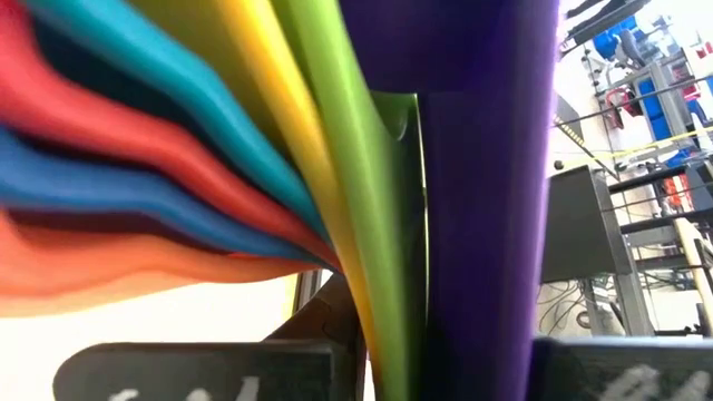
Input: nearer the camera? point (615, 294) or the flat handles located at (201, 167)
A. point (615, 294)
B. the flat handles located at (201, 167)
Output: B
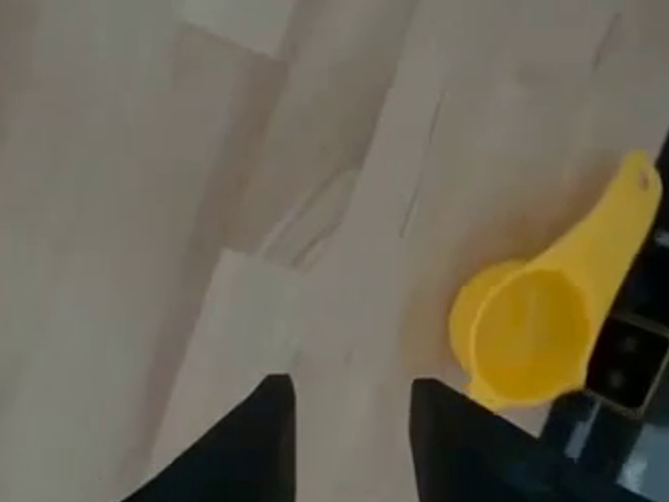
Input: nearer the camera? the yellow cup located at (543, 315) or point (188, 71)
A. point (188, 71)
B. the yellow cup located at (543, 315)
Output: A
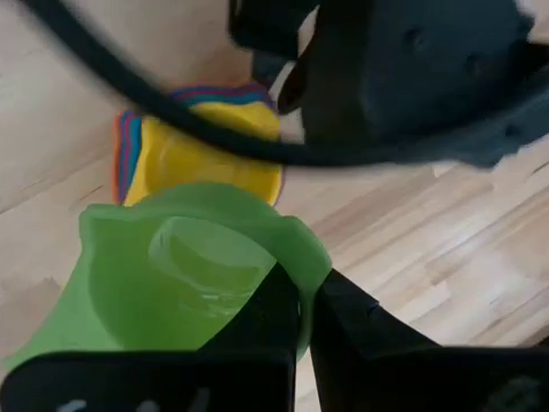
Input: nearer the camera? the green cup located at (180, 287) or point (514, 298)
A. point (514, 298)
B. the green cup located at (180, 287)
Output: B
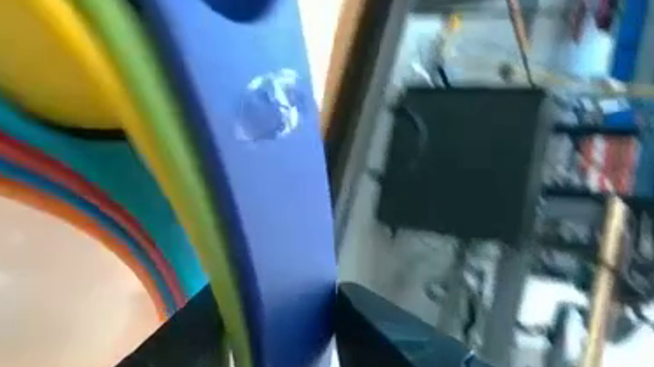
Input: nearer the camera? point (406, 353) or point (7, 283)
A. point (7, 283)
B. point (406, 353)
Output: B
